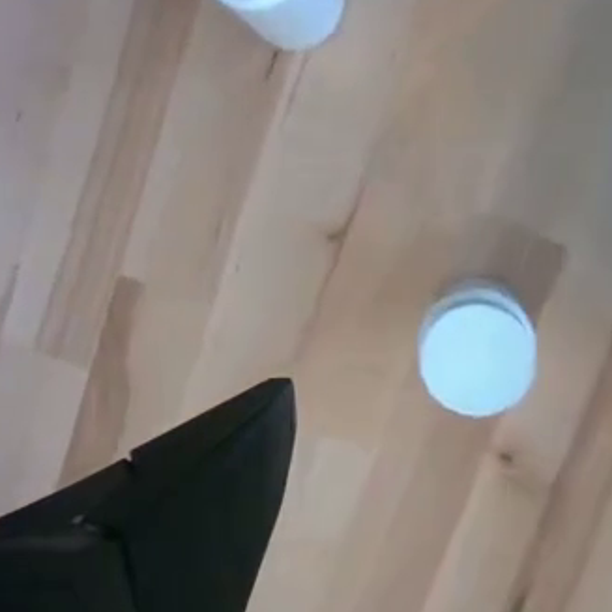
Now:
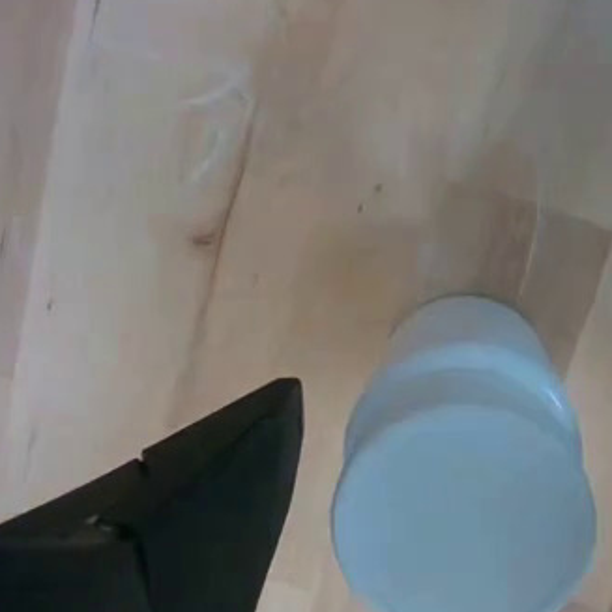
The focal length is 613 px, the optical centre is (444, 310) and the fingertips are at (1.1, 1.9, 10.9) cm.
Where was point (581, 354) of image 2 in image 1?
[545, 316]
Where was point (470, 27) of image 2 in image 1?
[492, 130]
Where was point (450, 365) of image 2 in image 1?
[477, 297]
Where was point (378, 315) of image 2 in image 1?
[429, 285]
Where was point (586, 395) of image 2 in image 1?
[547, 341]
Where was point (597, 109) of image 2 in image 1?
[561, 179]
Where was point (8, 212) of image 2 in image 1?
[222, 214]
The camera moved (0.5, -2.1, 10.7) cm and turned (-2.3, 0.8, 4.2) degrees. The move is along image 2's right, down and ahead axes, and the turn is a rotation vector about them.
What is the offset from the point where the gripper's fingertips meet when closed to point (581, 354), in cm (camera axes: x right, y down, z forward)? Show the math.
In image 1: (545, 316)
Lens distortion: small
Corrected for the turn = (545, 316) rotated by (2.3, -0.8, -4.2) degrees = (536, 284)
Disparity in y = 284 − 354 = -70 px
Pixels from centre = 284 − 310 = -26 px
Depth = (focal length × move down − pixels from centre × move ahead) / disparity = (613 × (-2.1) − (-26) × 10.7) / (-70) = (-1287.3 − (-278.2)) / (-70) = -1009.1 / (-70) = 14.4 cm
Right of the camera = (x − centre x) × depth / focal length = (581 − 444) × 14.4 / 613 = 3.2 cm
Down from the camera = (y − centre y) × depth / focal length = (354 − 310) × 14.4 / 613 = 1.0 cm
Offset = (right, down, depth) − fingertips = (3.2, 1.0, 14.4) − (1.1, 1.9, 10.9) = (2.1, -0.9, 3.5) cm
If I closed now, would that point be between the fingertips? no
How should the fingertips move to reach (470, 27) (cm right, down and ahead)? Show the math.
In image 1: (492, 130)
Lens distortion: small
Corrected for the turn = (492, 130) rotated by (2.3, -0.8, -4.2) degrees = (470, 100)
Disparity in y = 100 − 27 = 73 px
Pixels from centre = 100 − 310 = -210 px
Depth = (focal length × move down − pixels from centre × move ahead) / disparity = (613 × (-2.1) − (-210) × 10.7) / 73 = (-1287.3 − (-2247)) / 73 = 959.7 / 73 = 13.1 cm
Right of the camera = (x − centre x) × depth / focal length = (470 − 444) × 13.1 / 613 = 0.6 cm
Down from the camera = (y − centre y) × depth / focal length = (27 − 310) × 13.1 / 613 = -6.0 cm
Offset = (right, down, depth) − fingertips = (0.6, -6.0, 13.1) − (1.1, 1.9, 10.9) = (-0.5, -7.9, 2.2) cm
If I closed now, would that point be between the fingertips? no
